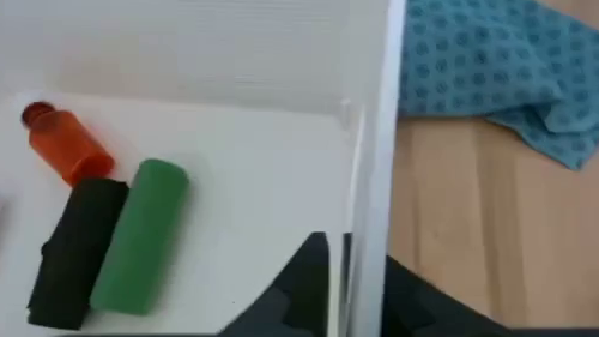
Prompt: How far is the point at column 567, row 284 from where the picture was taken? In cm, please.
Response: 25.9

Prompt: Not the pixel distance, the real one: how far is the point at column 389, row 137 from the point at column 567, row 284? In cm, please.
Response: 25.7

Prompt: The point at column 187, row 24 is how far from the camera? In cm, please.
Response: 18.5

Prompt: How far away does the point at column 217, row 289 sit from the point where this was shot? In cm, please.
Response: 18.9

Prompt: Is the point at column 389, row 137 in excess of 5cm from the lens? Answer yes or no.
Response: yes

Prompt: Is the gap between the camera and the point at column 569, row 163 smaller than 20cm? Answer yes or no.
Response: no

